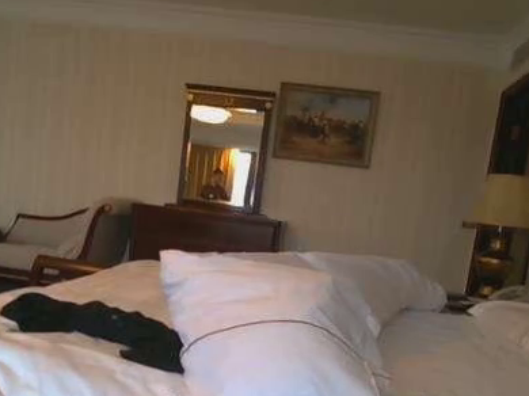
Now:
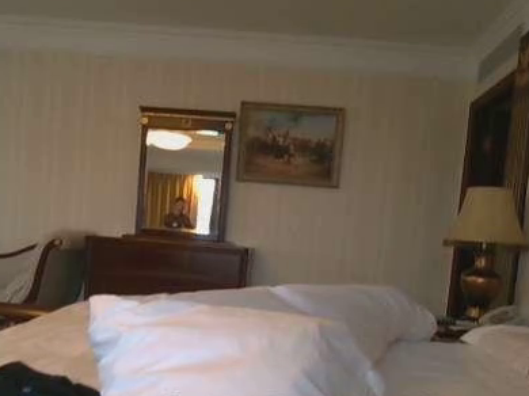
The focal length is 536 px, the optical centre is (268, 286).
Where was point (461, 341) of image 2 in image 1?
[467, 313]
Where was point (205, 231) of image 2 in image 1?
[240, 203]
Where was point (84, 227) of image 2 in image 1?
[131, 195]
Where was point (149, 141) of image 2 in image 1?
[193, 116]
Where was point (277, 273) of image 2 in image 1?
[306, 246]
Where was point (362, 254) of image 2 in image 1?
[388, 232]
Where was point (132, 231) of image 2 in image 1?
[173, 200]
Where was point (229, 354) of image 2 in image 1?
[267, 293]
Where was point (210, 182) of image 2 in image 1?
[247, 156]
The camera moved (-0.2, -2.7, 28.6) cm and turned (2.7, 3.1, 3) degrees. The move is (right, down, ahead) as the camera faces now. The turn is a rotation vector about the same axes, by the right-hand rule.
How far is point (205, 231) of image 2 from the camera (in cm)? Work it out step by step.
Same point in image 1: (240, 203)
Lens distortion: small
Corrected for the turn = (240, 203) rotated by (-2.7, -3.1, -3) degrees = (207, 231)
Shift in x = 207 - 205 = 2 px, too small to triangulate
Estimated depth ≈ 403.8 cm
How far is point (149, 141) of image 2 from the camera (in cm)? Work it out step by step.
Same point in image 1: (193, 116)
Lens distortion: small
Corrected for the turn = (193, 116) rotated by (-2.7, -3.1, -3) degrees = (156, 147)
Shift in x = 156 - 149 = 7 px, too small to triangulate
Estimated depth ≈ 398.2 cm
